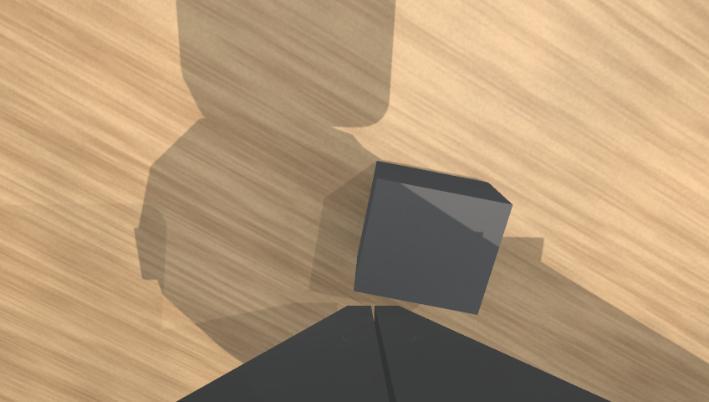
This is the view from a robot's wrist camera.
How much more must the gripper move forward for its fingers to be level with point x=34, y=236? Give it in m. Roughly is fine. 0.03 m or so.
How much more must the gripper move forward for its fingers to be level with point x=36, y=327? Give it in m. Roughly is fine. 0.03 m or so.
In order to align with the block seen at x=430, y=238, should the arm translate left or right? Right, I think.
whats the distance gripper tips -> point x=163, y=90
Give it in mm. That's about 75 mm.
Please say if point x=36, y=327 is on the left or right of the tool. It's left for point x=36, y=327.
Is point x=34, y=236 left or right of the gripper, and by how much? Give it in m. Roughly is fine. Estimate: 0.10 m to the left.
